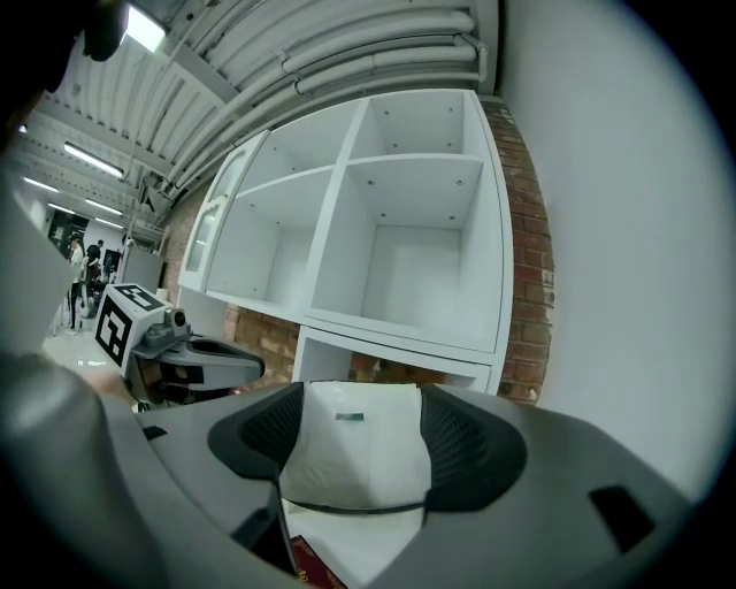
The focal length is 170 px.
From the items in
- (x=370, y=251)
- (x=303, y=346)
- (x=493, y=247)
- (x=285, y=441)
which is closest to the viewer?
(x=285, y=441)

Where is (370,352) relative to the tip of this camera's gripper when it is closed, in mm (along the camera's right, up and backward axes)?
(18, -21, -126)

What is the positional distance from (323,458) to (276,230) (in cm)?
74.9

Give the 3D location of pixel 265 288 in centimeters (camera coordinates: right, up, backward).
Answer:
(-39.1, 4.2, -63.7)

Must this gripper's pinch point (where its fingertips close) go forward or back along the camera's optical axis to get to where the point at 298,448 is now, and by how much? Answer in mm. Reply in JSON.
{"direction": "back", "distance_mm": 36}

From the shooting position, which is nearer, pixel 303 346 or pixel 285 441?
pixel 285 441

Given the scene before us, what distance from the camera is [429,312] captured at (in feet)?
1.461

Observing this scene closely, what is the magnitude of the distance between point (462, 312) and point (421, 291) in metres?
0.137

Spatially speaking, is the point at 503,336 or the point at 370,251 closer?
the point at 503,336

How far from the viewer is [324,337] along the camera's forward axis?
0.260 meters

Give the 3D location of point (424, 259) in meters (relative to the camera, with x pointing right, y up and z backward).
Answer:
(0.175, 0.111, -0.467)

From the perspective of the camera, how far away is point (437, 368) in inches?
7.89

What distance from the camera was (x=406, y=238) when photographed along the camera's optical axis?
1.612ft

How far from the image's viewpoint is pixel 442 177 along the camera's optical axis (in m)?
0.280

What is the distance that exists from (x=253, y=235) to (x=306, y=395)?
649mm

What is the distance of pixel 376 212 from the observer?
451 mm

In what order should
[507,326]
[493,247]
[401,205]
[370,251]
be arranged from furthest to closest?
[370,251]
[401,205]
[493,247]
[507,326]

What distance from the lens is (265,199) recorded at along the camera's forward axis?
1.478 feet

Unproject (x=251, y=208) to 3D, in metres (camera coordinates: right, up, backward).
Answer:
(-0.387, 0.311, -0.499)

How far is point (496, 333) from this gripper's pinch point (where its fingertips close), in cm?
19.2

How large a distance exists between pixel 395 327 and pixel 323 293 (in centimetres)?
14.4

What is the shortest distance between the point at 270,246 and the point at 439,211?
61.1cm

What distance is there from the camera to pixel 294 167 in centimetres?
63.8

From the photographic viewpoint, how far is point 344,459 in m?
0.065

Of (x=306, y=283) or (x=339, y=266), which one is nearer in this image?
(x=306, y=283)

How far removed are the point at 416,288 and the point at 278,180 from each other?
1.540ft

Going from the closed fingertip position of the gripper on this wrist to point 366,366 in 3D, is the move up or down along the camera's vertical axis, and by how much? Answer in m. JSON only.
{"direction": "down", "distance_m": 0.168}
